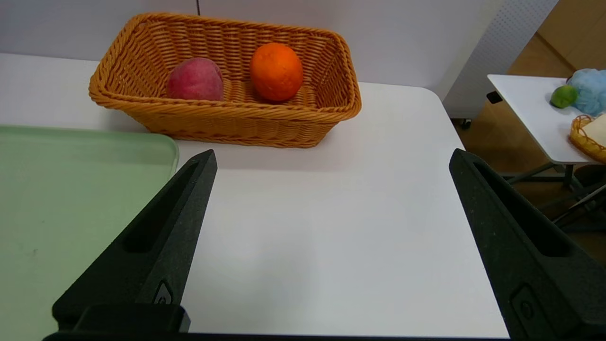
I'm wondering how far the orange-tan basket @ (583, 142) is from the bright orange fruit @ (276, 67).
As the crow flies, the bright orange fruit @ (276, 67) to the orange-tan basket @ (583, 142) is 953 millimetres.

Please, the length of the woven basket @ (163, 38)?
The span of the woven basket @ (163, 38) along its longest direction is 293 millimetres.

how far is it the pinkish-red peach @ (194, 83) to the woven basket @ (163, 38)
The woven basket @ (163, 38) lies at a distance from the pinkish-red peach @ (194, 83) of about 141 millimetres.

